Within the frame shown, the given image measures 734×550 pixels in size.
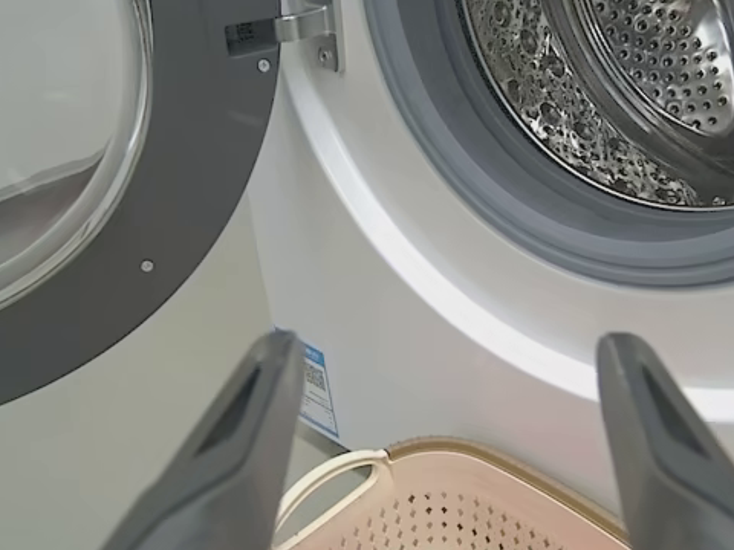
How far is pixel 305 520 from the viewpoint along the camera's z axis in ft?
1.656

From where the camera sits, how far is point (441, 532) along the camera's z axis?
562 millimetres

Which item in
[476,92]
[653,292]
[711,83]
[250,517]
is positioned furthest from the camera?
[711,83]

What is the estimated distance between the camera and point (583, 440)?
0.468m

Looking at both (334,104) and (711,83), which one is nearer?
(334,104)

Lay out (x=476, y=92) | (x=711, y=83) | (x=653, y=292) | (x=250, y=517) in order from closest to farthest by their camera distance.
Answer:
(x=250, y=517), (x=653, y=292), (x=476, y=92), (x=711, y=83)

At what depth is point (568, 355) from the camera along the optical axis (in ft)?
1.545

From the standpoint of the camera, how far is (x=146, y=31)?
0.389 metres

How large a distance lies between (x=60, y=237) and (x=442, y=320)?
0.818 feet

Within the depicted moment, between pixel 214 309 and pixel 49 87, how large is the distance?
605 millimetres

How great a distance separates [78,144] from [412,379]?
0.956ft

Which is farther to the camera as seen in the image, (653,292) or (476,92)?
(476,92)

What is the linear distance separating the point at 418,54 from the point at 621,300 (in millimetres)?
200

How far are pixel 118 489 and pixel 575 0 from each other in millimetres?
660

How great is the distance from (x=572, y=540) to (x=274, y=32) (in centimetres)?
38.7

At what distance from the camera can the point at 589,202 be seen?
47.3 cm

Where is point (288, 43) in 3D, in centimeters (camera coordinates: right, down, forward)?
(-5.1, -15.2, 51.6)

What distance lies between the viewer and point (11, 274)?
363mm

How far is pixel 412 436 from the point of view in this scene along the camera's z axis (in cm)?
60.1

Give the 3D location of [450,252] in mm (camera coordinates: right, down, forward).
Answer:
(57, -15, 509)

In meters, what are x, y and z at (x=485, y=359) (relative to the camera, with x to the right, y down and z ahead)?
(0.081, 0.058, 0.501)

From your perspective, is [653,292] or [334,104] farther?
[334,104]

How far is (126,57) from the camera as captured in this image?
384mm
